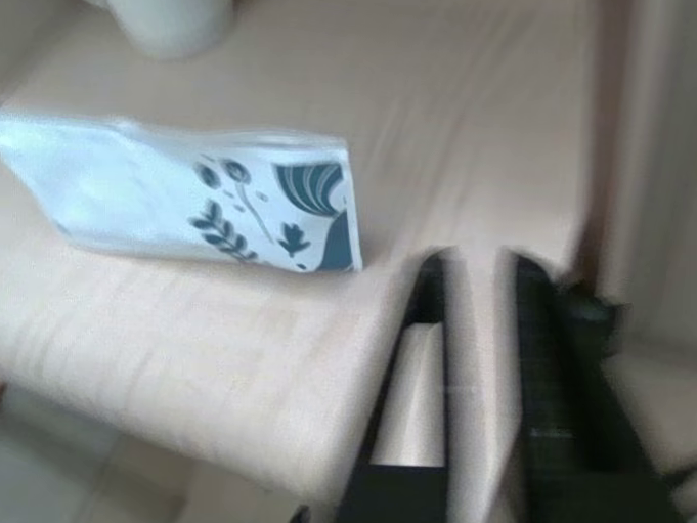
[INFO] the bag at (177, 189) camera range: 38.6 centimeters
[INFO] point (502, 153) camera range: 42.4 centimeters
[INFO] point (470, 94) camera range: 45.6 centimeters
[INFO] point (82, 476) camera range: 129.0 centimeters
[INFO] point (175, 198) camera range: 39.2 centimeters
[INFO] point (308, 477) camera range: 34.7 centimeters
